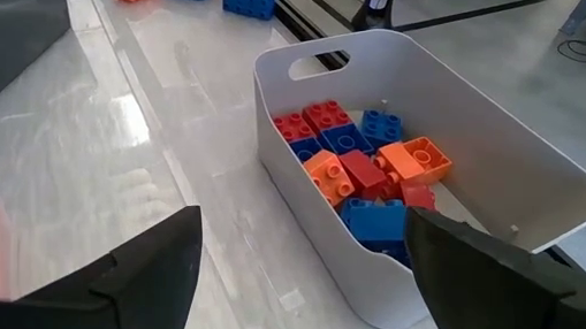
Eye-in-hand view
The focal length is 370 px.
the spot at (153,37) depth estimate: 41.2 cm
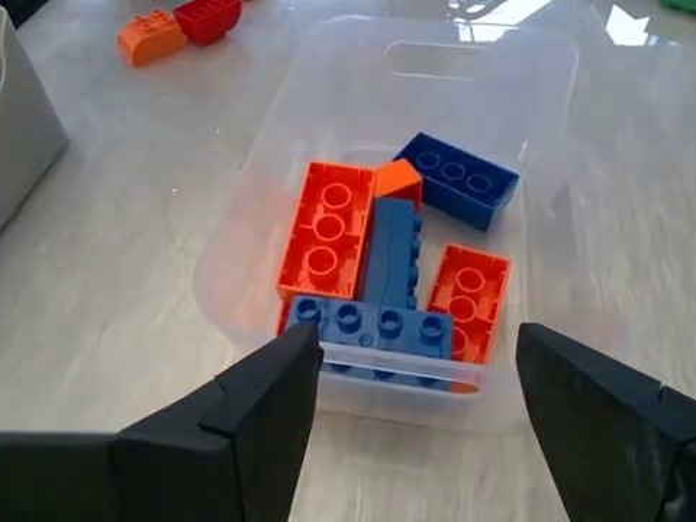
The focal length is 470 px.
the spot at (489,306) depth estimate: 21.1 cm
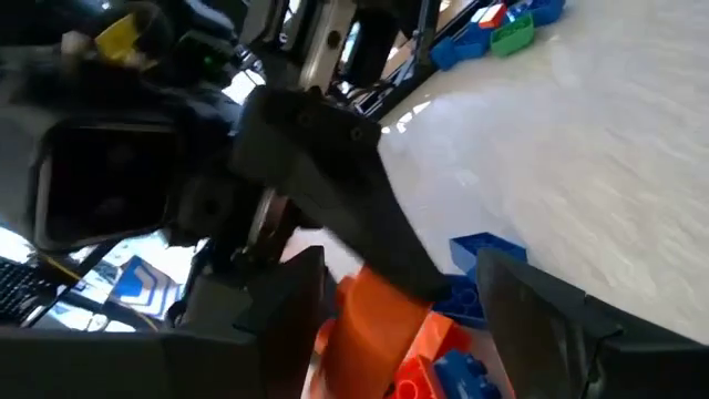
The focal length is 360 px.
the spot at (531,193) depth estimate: 29.7 cm
